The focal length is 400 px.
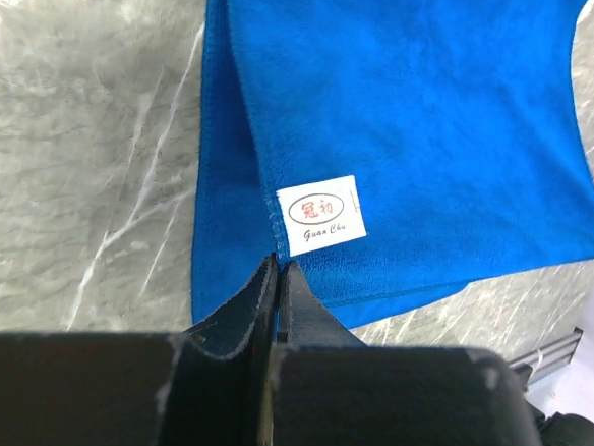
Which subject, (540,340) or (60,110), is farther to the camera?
(540,340)

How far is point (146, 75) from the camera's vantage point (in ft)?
0.598

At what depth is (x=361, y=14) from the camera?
0.225 meters

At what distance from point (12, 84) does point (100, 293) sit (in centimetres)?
10.6

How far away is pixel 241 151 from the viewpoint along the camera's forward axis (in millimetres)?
217

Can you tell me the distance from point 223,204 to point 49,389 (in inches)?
7.70

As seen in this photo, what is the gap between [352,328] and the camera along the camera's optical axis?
0.338m

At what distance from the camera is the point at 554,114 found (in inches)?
12.94

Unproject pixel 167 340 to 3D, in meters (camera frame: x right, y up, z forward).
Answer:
(-0.012, -0.010, 0.035)

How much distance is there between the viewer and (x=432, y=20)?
0.252 meters

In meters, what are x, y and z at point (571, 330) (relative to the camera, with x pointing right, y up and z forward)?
(0.478, -0.187, 0.686)

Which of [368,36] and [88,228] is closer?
[88,228]

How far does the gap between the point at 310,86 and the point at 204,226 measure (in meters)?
0.097

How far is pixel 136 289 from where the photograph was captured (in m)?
0.219

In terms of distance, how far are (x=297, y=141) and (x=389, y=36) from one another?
0.302 feet

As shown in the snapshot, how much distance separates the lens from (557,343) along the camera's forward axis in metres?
0.670

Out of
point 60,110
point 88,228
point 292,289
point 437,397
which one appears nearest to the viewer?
point 437,397

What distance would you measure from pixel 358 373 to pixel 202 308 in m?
0.222

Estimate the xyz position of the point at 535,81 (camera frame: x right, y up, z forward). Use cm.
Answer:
(19.5, 11.5, 32.0)

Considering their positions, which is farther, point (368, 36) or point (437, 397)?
point (368, 36)

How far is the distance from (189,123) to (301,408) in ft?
0.624

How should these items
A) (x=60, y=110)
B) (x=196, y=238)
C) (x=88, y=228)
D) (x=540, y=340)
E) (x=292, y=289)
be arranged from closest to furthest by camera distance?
1. (x=292, y=289)
2. (x=60, y=110)
3. (x=88, y=228)
4. (x=196, y=238)
5. (x=540, y=340)

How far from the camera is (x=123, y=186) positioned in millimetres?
195
